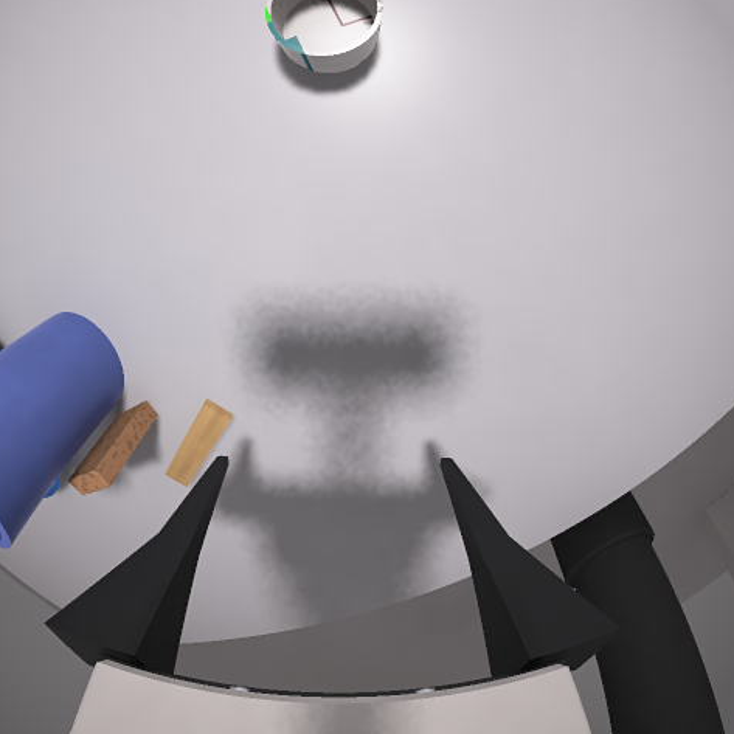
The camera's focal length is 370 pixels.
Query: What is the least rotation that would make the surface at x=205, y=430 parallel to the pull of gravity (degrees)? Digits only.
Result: 90
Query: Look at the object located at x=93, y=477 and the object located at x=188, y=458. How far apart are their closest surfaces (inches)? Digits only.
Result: 0.8
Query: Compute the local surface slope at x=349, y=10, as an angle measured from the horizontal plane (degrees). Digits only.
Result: 0
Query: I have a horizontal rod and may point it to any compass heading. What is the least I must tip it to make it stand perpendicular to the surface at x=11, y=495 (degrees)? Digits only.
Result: 0
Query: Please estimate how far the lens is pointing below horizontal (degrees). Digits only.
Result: 60
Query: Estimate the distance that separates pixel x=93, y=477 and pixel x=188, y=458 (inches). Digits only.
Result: 2.6
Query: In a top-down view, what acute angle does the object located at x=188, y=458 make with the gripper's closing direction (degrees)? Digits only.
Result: 56
